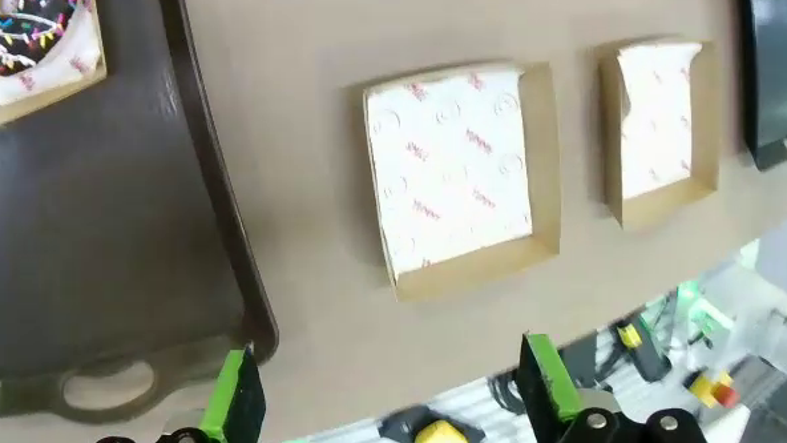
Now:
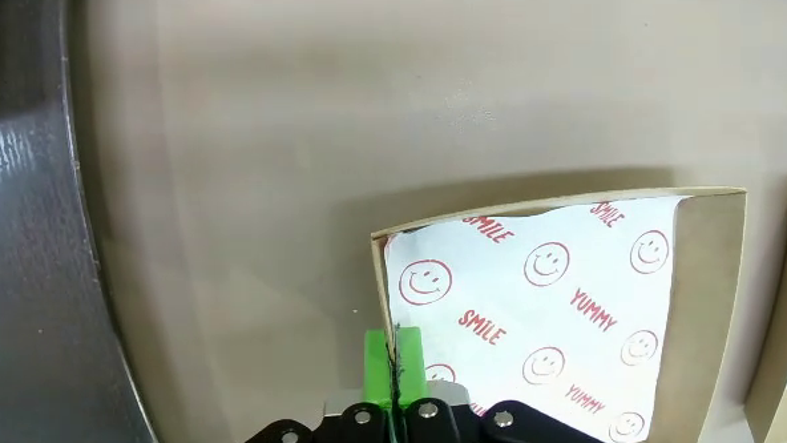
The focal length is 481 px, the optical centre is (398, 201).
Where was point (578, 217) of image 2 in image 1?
[461, 84]
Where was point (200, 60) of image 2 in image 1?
[246, 32]
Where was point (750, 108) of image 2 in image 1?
[553, 12]
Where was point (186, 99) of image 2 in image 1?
[241, 53]
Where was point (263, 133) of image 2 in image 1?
[287, 65]
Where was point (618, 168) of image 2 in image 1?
[474, 56]
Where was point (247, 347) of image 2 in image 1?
[289, 190]
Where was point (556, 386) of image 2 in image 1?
[465, 190]
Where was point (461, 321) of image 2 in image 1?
[407, 148]
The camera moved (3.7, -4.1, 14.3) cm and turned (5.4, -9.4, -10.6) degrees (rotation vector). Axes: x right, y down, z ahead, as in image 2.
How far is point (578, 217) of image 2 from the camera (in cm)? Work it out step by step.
Match in image 1: (461, 84)
Lens distortion: too large to triangulate
Estimated depth ~ 16.1 cm
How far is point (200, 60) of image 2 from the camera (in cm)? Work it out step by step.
Match in image 1: (246, 32)
Lens distortion: too large to triangulate
Estimated depth ~ 14.2 cm
